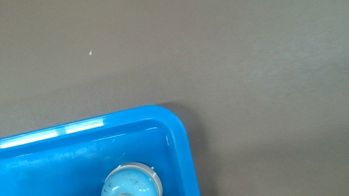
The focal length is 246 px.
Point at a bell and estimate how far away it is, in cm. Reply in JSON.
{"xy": [131, 193], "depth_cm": 23.7}
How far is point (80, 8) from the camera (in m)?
0.274
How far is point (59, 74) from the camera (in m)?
0.282
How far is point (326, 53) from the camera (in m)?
0.242
